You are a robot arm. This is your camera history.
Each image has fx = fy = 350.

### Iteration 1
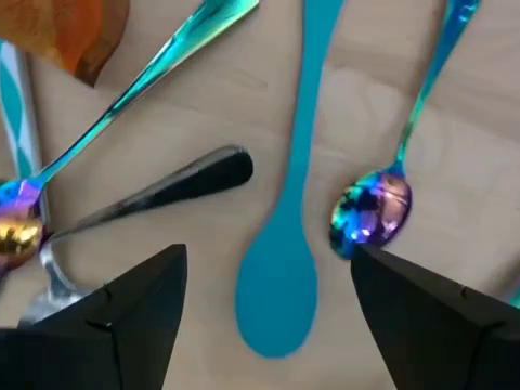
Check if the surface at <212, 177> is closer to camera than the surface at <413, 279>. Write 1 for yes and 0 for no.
0

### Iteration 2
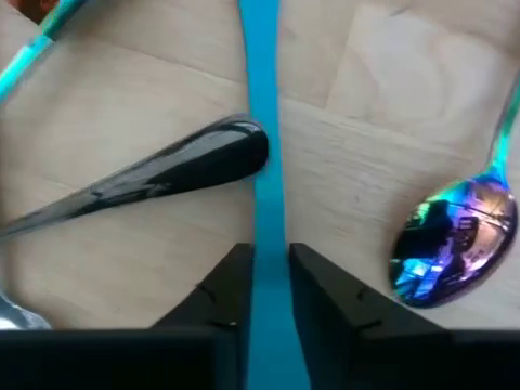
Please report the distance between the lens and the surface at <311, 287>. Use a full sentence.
Along the camera's viewing axis, the surface at <311, 287> is 0.080 m out.
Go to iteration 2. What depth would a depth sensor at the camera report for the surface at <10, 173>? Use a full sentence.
The range from the camera to the surface at <10, 173> is 0.101 m.

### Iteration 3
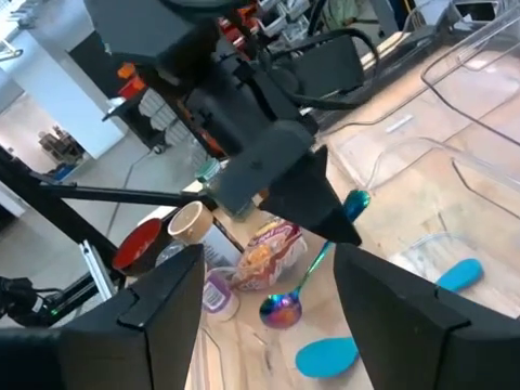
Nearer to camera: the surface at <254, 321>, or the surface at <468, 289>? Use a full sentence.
For the surface at <254, 321> versus the surface at <468, 289>, closer to the camera is the surface at <468, 289>.
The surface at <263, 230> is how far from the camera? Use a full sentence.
The surface at <263, 230> appears at a camera distance of 0.436 m.

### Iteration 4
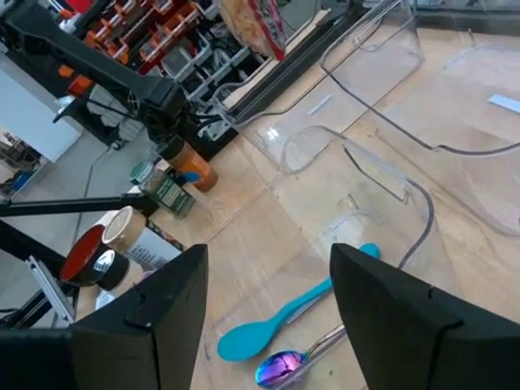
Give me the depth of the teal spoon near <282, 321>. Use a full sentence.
Seen from the camera, the teal spoon near <282, 321> lies at a depth of 0.329 m.
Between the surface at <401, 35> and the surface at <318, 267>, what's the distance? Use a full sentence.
The distance separating the surface at <401, 35> and the surface at <318, 267> is roughly 0.304 m.
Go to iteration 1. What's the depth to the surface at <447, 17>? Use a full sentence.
The distance between the lens and the surface at <447, 17> is 0.155 m.
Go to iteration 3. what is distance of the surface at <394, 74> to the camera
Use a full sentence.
The camera is separated from the surface at <394, 74> by 0.629 m.
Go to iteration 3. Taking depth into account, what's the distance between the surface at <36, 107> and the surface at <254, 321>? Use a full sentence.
The straight-line distance between the surface at <36, 107> and the surface at <254, 321> is 5.345 m.
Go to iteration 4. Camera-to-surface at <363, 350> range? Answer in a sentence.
The distance between the camera and the surface at <363, 350> comes out to 0.086 m.
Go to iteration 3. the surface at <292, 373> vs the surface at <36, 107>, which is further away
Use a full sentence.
Given the surface at <292, 373> and the surface at <36, 107>, the farther one from the lens is the surface at <36, 107>.
